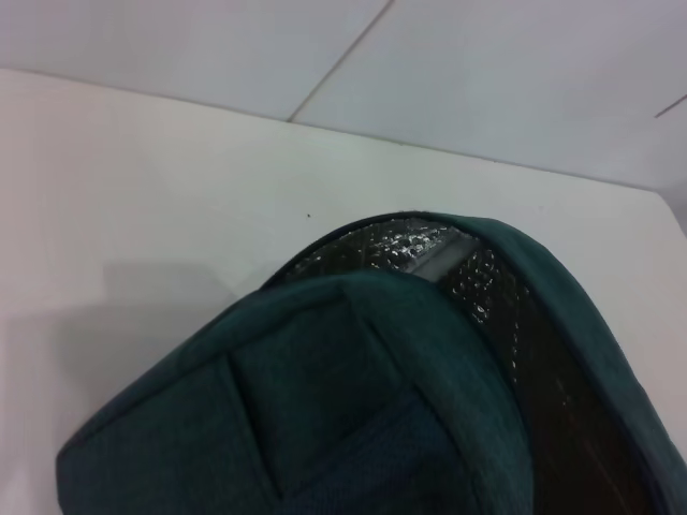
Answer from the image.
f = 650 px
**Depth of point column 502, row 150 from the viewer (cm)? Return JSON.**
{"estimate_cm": 61.3}

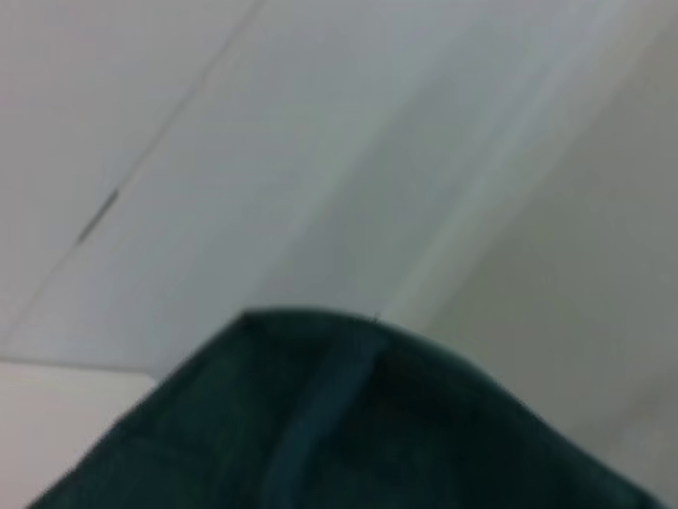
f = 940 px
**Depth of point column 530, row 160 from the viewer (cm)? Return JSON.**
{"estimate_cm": 134.6}

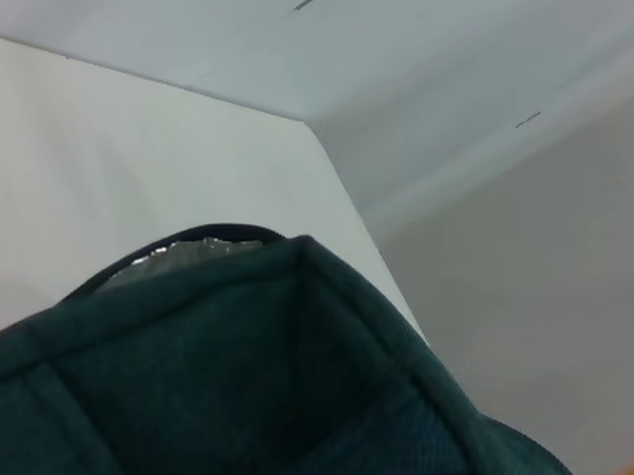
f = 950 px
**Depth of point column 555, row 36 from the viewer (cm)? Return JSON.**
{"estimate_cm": 97.1}

